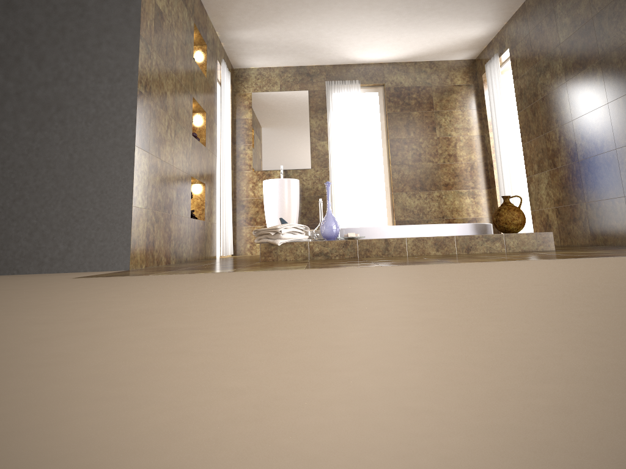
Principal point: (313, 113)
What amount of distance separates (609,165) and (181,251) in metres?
3.38

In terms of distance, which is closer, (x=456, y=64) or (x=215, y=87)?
(x=215, y=87)

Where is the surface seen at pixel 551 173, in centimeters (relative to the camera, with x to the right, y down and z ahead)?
(230, 58, 508)

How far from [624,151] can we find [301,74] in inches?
167

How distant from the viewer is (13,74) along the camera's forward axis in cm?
326

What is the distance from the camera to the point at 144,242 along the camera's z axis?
3.25 m

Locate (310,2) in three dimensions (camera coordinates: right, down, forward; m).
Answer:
(-0.02, -1.13, 5.38)

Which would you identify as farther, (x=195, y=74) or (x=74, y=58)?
(x=195, y=74)

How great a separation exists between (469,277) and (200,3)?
434cm

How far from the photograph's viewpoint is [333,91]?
7157 millimetres

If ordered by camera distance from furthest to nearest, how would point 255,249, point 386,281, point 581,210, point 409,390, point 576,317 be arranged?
point 255,249
point 581,210
point 386,281
point 576,317
point 409,390

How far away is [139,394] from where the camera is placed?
39cm

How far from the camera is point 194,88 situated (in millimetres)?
4781

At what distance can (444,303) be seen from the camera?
87 cm

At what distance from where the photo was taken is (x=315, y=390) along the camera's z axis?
39 centimetres

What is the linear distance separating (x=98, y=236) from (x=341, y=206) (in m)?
4.15

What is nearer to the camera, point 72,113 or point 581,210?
point 72,113

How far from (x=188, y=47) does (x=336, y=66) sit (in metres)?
3.01

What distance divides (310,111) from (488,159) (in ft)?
7.92

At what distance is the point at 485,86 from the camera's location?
22.9ft

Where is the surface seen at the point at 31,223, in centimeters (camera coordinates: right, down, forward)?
(-162, 64, 304)

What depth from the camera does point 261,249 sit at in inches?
142

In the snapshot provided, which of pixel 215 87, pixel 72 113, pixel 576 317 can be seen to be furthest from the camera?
pixel 215 87
